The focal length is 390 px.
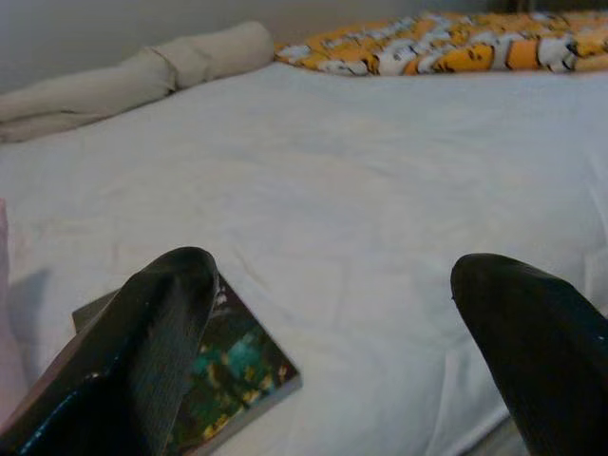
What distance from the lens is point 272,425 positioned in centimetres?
26.8

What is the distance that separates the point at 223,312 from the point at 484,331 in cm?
27.4

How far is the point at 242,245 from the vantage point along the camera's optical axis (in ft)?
1.403

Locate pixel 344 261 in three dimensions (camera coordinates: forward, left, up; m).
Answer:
(0.381, -0.035, -0.033)

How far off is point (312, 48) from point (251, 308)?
3.721 ft

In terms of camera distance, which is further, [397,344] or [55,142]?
[55,142]

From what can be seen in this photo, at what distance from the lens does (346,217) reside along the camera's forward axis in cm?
45.0

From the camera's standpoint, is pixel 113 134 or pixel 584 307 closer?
pixel 584 307

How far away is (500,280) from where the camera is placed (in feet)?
0.276

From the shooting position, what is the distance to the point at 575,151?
50.6cm

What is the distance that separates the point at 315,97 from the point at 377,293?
2.045 ft

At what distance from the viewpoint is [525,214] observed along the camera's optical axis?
415 mm

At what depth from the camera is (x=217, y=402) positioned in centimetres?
26.7

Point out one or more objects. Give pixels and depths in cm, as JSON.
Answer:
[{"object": "book", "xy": [229, 375], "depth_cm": 28.2}]

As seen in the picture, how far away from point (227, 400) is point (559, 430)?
0.239 m

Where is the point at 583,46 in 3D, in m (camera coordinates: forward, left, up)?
(0.733, -0.518, 0.345)

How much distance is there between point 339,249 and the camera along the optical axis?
39.8cm

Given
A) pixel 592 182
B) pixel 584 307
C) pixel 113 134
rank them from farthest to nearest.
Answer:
pixel 113 134
pixel 592 182
pixel 584 307
